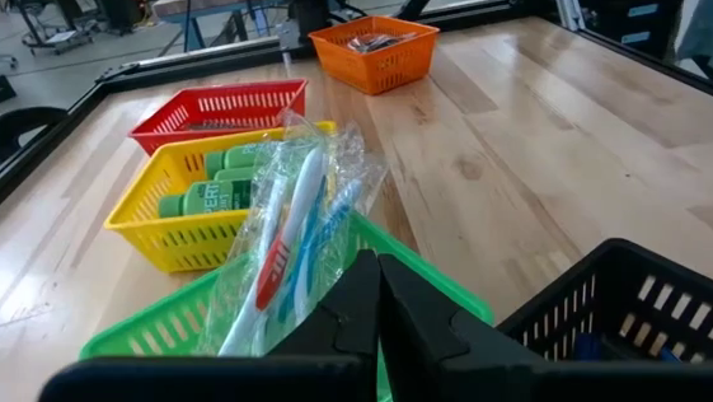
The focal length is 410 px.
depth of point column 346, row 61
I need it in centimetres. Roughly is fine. Approx. 61 centimetres
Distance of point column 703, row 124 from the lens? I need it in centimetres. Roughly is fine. Approx. 42 centimetres
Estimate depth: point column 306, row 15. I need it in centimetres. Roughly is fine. Approx. 70 centimetres
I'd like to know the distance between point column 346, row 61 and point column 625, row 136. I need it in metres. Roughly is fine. Approx. 0.37 metres
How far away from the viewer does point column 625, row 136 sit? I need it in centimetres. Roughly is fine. Approx. 42 centimetres
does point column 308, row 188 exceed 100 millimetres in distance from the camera Yes
